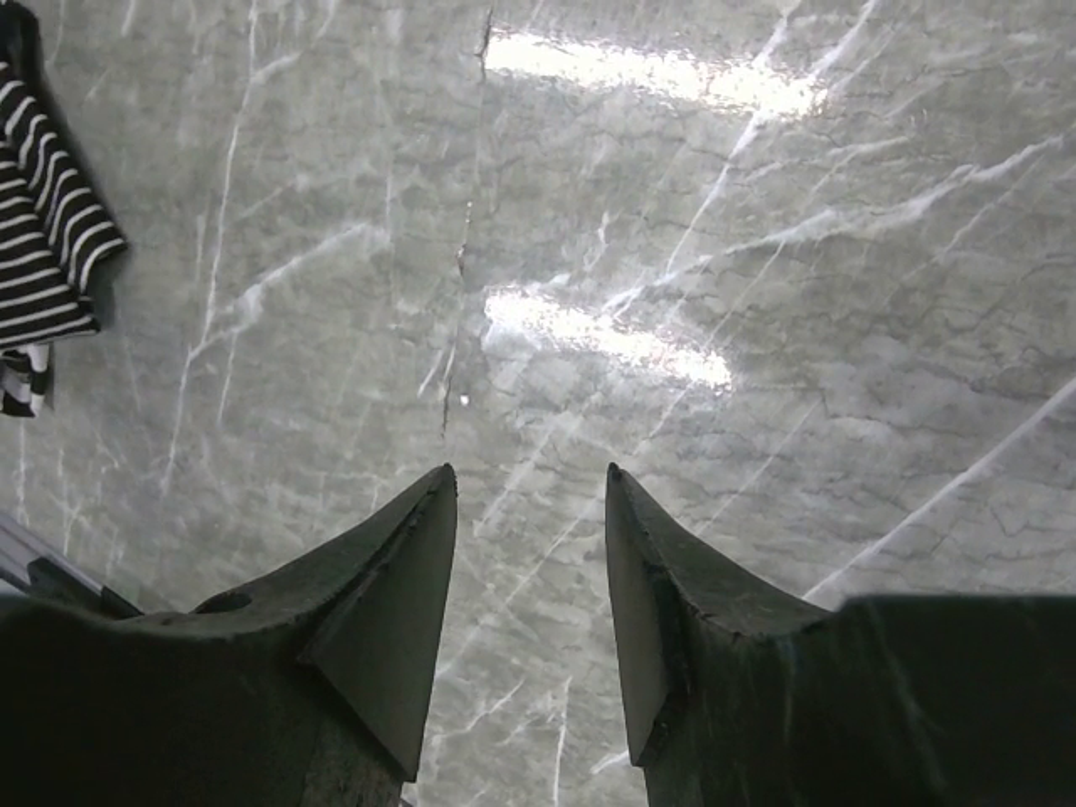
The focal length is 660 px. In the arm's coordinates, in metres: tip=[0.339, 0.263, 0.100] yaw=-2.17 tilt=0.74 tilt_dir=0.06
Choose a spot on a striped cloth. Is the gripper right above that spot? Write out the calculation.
Striped cloth: at (58, 231)
Going straight down, the gripper lands at: (664, 386)
Offset right in the image ≈ -0.334 m
Offset up in the image ≈ 0.043 m
Image right, in the arm's axes = (cos(yaw), sin(yaw)) = (cos(-2.17), sin(-2.17)) = (-0.564, -0.826)
Image up, in the arm's axes = (-sin(yaw), cos(yaw)) = (0.826, -0.564)
Move = offset right × image right + offset up × image up = -0.334 × (-0.564, -0.826) + 0.043 × (0.826, -0.564) = (0.224, 0.252) m
New position = tip + move = (0.339, 0.263) + (0.224, 0.252) = (0.563, 0.515) m
Length of the move = √(0.224² + 0.252²) = 0.337 m
Lined up (within 0.02 m)? 0.337 ≥ 0.02, so no
